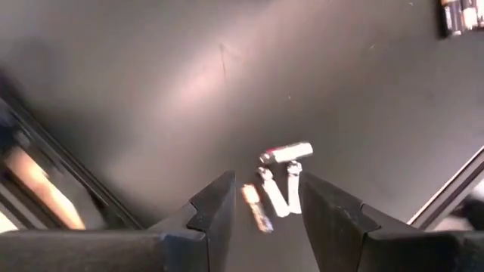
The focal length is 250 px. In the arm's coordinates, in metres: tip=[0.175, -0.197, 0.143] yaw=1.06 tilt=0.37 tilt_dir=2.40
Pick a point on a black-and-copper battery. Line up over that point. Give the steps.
Black-and-copper battery: at (456, 20)
Spot straight below the gripper: (242, 158)
Error right in the image ≈ 0.217 m
Error up in the image ≈ 0.140 m
Image right, in the arm's axes = (cos(yaw), sin(yaw)) = (cos(1.06), sin(1.06)) = (0.489, 0.872)
Image up, in the arm's axes = (-sin(yaw), cos(yaw)) = (-0.872, 0.489)
Move = error right × image right + error up × image up = 0.217 × (0.489, 0.872) + 0.140 × (-0.872, 0.489) = (-0.016, 0.258) m
New position = tip + move = (0.175, -0.197) + (-0.016, 0.258) = (0.159, 0.061) m
Length of the move = √((-0.016)² + 0.258²) = 0.258 m
Lined up before moving (within 0.02 m)? 0.258 ≥ 0.02, so no
